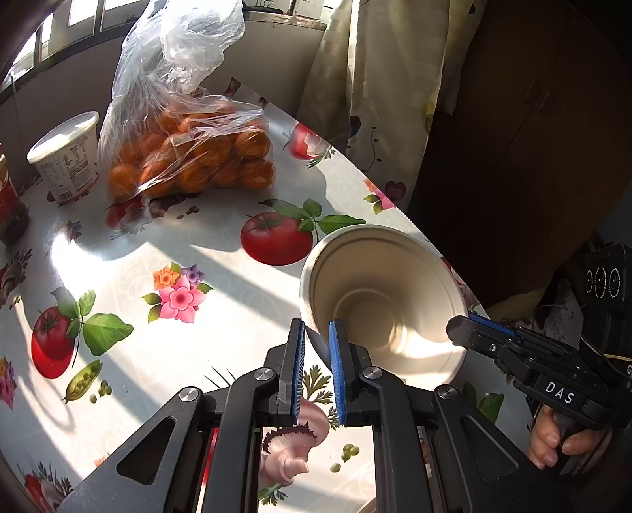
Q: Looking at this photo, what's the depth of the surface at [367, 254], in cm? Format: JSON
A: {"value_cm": 18.8}
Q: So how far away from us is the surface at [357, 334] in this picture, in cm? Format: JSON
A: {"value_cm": 18.1}
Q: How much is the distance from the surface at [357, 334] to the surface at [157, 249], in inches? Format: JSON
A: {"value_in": 7.4}
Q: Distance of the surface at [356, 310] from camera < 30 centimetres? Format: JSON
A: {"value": true}
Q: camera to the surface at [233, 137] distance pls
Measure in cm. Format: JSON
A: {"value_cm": 21.5}
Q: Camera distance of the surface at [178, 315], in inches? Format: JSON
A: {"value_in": 6.3}
